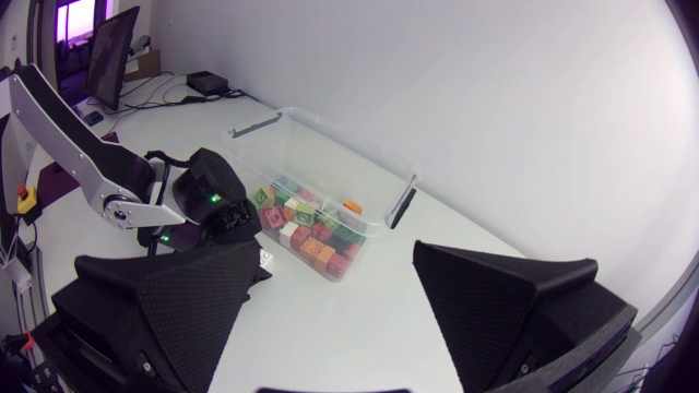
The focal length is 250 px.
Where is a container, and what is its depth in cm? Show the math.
Position in the image: (329, 181)
Edge pixels: (267, 234), (344, 130)
Size in pixels = sqrt((344 - 267)^2 + (234 - 130)^2) = 129 px
True size: about 22.9 cm
Depth = focal length * true size / size in pixels = 250 * 22.9 / 129 = 44.4 cm
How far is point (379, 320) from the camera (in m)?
0.344
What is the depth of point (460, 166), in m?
0.575
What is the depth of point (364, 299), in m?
0.371
